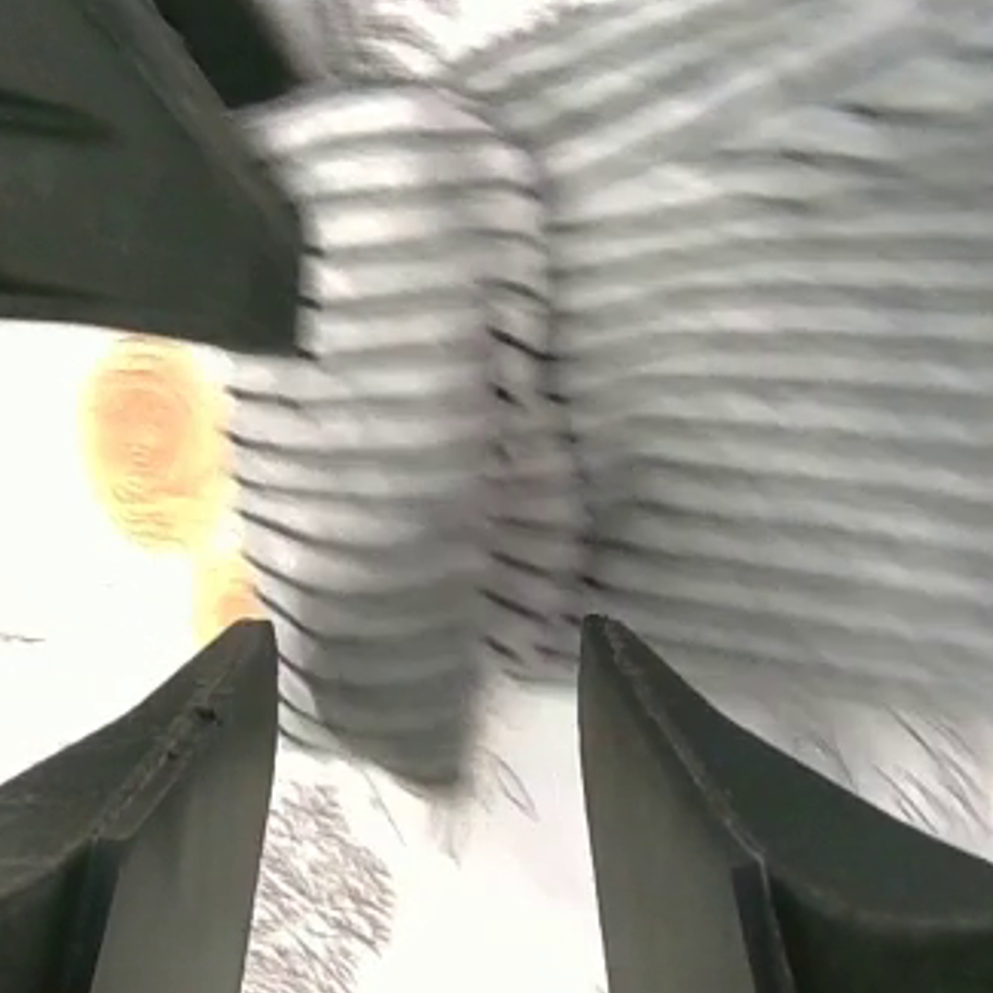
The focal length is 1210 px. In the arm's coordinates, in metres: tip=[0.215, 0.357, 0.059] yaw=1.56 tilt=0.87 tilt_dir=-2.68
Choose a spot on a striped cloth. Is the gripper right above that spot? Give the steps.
Striped cloth: pixel (887, 319)
Going straight down, the gripper lands at: (470, 628)
Offset right in the image ~ 0.048 m
Offset up in the image ~ 0.042 m
Image right, in the arm's axes = (cos(yaw), sin(yaw)) = (cos(1.56), sin(1.56)) = (0.011, 1.000)
Image up, in the arm's axes = (-sin(yaw), cos(yaw)) = (-1.000, 0.011)
Move = offset right * image right + offset up * image up = 0.048 * (0.011, 1.000) + 0.042 * (-1.000, 0.011) = (-0.041, 0.048) m
Goal = tip + move = (0.215, 0.357) + (-0.041, 0.048) = (0.174, 0.405) m
Length of the move = sqrt((-0.041)**2 + 0.048**2) = 0.063 m
Lined up (within 0.02 m)? 0.063 >= 0.02, so no
